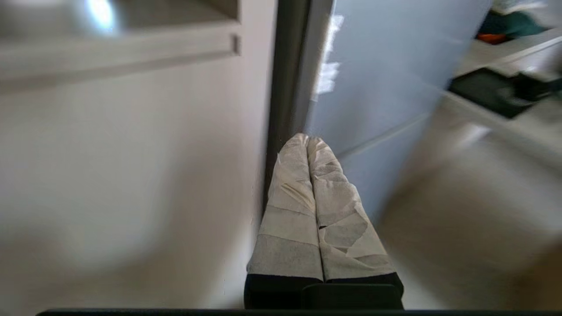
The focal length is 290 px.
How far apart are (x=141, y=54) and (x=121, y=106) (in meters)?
0.078

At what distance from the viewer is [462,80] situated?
100.4cm

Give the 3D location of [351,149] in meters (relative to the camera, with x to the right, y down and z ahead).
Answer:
(0.184, -0.021, 0.727)

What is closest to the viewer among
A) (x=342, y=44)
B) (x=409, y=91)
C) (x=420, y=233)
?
(x=342, y=44)

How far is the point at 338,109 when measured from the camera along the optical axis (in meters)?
0.574

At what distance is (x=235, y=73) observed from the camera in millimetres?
474

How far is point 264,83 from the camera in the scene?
52.5 cm

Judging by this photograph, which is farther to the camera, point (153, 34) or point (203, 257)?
point (203, 257)

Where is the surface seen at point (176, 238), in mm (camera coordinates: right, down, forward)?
(-227, 181, 660)

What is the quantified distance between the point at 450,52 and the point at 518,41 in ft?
4.263

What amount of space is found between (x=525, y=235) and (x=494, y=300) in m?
0.522

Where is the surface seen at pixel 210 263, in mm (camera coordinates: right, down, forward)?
(-187, 296, 819)

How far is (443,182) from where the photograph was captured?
1809 mm

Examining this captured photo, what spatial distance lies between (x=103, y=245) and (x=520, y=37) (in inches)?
88.40

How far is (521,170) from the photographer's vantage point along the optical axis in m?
1.967

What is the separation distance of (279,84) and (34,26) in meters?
0.363

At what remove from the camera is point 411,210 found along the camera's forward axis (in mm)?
1621

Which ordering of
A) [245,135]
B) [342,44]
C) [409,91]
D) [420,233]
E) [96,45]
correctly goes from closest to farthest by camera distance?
[96,45] < [342,44] < [245,135] < [409,91] < [420,233]

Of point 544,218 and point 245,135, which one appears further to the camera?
point 544,218

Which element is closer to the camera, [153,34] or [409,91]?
[153,34]

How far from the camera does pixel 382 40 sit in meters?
0.525

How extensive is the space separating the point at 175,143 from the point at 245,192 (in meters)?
0.260

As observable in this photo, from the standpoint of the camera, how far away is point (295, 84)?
20.63 inches
